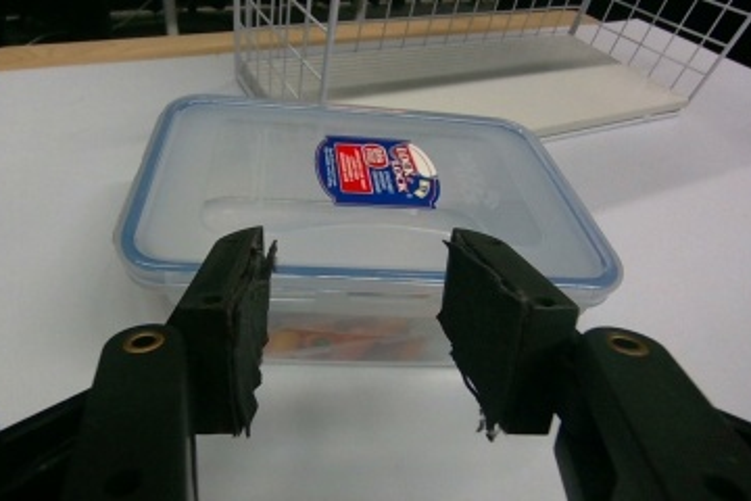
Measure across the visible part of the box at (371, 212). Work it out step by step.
Physical span ~ 12.6 cm
Endpoints: (360, 360), (380, 110)
Span in the image = sqrt((380 - 360)**2 + (360 - 110)**2) = 251 px
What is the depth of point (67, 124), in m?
0.323
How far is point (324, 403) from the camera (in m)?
0.199
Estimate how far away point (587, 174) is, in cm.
34.6
